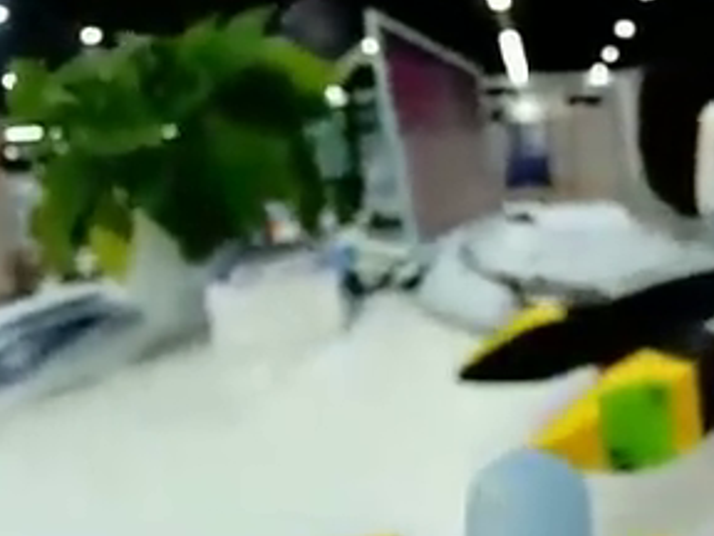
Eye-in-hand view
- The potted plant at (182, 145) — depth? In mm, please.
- ~343mm
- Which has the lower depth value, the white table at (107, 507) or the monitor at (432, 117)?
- the white table
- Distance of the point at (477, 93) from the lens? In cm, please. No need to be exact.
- ~72cm
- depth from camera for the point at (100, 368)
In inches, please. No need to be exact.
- ~14in
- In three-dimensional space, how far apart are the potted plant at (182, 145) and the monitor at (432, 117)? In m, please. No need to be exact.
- ~0.29m
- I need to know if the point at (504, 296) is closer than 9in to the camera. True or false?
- false
